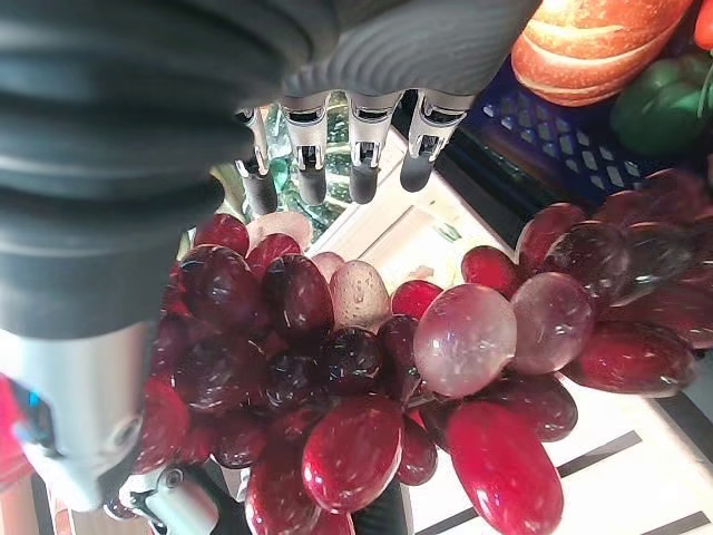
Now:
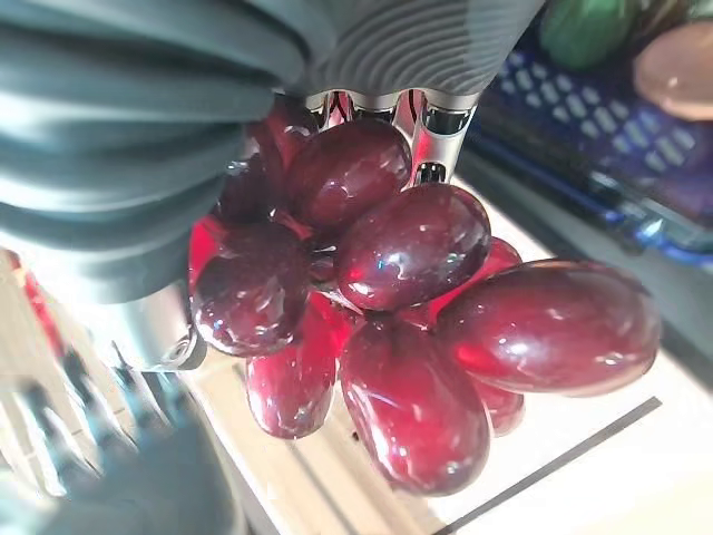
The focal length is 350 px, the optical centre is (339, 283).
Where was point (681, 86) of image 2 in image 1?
out of view
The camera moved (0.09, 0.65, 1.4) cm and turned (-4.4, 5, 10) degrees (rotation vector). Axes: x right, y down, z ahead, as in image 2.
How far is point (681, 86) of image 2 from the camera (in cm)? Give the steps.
Match in image 1: out of view, so can't triangulate
Estimated depth ≈ 27.1 cm
